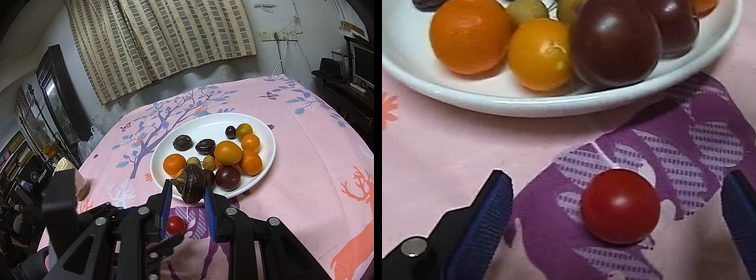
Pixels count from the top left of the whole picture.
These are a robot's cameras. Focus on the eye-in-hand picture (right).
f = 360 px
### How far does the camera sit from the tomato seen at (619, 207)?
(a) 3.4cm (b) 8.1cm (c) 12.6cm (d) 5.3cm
(c) 12.6cm

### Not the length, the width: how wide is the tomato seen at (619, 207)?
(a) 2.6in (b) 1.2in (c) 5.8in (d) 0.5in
(b) 1.2in

